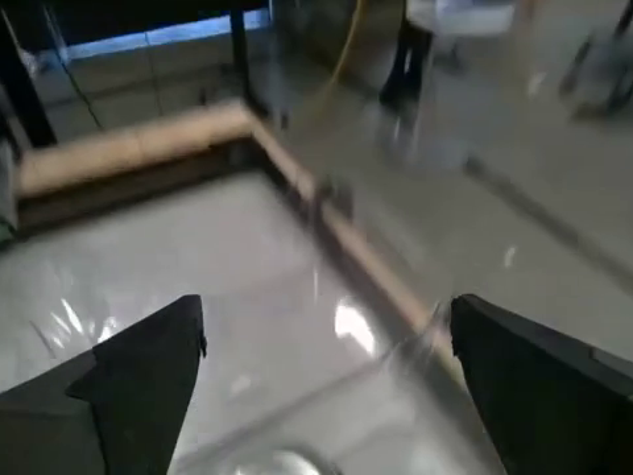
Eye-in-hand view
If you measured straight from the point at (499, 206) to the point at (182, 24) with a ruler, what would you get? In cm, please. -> 217 cm
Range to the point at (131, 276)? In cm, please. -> 42 cm
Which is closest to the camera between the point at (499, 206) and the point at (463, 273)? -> The point at (463, 273)
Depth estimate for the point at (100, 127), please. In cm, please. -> 209 cm
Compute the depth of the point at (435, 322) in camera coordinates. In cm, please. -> 38 cm
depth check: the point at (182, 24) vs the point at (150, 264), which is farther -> The point at (182, 24)
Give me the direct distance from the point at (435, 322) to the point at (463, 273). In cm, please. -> 117 cm
